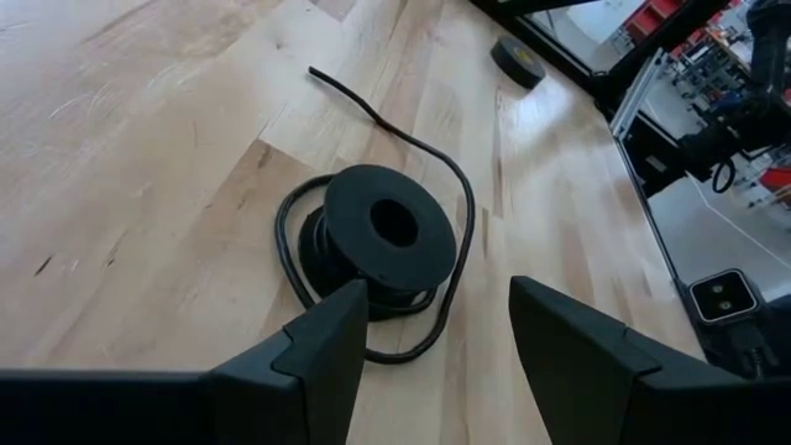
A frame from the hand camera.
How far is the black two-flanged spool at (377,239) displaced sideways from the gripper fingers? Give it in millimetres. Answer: left: 19 mm
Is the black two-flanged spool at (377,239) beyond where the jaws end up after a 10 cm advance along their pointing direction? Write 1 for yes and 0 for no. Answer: 0
